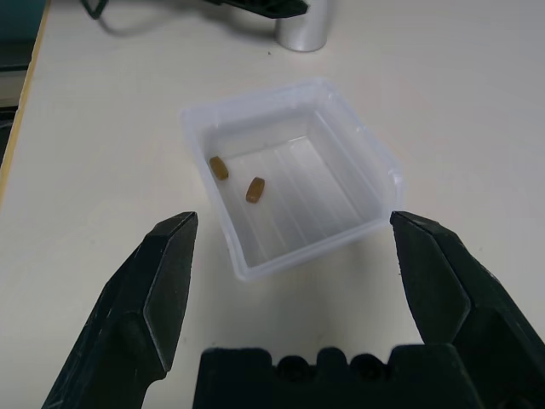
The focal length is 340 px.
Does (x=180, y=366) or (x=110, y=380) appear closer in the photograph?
(x=110, y=380)

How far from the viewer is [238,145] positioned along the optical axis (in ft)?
0.733

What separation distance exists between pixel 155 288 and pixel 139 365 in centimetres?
1.7

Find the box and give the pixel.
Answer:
[375,163]

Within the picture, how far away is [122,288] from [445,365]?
0.069m

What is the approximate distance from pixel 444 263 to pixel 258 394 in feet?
0.202

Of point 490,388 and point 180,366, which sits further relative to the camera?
point 180,366

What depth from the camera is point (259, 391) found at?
0.056 metres

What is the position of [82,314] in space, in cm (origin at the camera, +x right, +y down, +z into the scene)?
(-8.9, 5.3, 16.1)

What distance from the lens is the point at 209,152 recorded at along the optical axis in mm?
215

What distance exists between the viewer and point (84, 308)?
0.534 ft

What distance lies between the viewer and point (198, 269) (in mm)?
181

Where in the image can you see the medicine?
(254,190)

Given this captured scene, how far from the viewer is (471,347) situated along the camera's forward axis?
3.12 inches

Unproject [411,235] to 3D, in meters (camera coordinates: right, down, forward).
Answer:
(0.048, 0.010, 0.111)

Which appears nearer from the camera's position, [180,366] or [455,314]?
[455,314]

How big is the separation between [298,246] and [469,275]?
0.116 metres

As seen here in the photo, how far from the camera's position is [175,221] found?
11.0cm

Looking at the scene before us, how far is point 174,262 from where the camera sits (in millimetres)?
97
